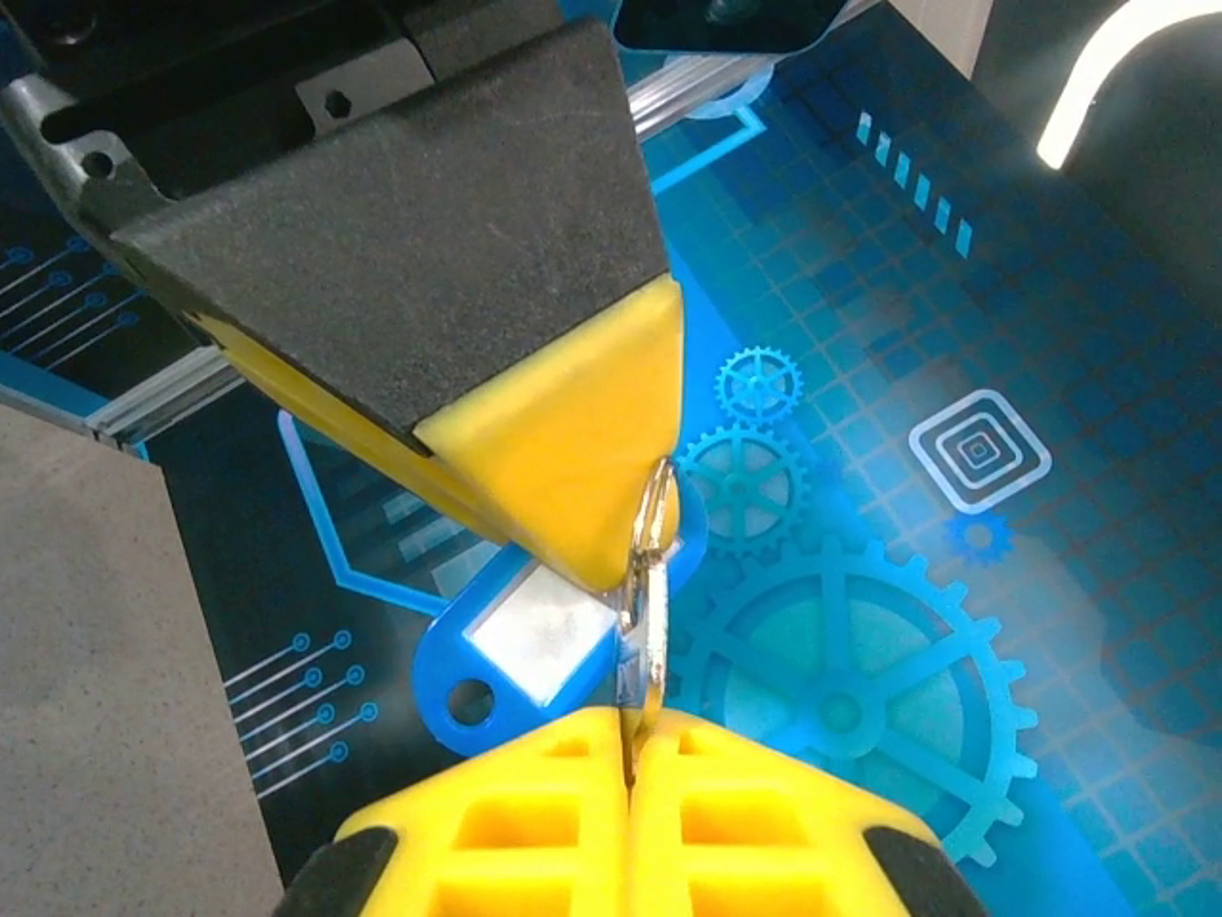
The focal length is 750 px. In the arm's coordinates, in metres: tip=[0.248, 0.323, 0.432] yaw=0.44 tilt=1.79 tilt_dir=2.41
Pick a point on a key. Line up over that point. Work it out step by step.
Key: pixel (512, 648)
Where the gripper would land: left of the image
Error right in the image: about -0.017 m (measured in the arm's xy plane; from this camera angle, the point appears right of the landing spot)
Error up in the image: about 0.005 m
Image right, in the arm's axes = (cos(yaw), sin(yaw)) = (cos(0.44), sin(0.44)) = (0.905, 0.426)
Image up, in the arm's axes = (-sin(yaw), cos(yaw)) = (-0.426, 0.905)
Move = error right * image right + error up * image up = -0.017 * (0.905, 0.426) + 0.005 * (-0.426, 0.905) = (-0.018, -0.003) m
New position = tip + move = (0.248, 0.323) + (-0.018, -0.003) = (0.230, 0.320) m
Length of the move = sqrt((-0.018)^2 + (-0.003)^2) = 0.018 m
Already lined up (within 0.02 m)? 0.018 < 0.02, so yes
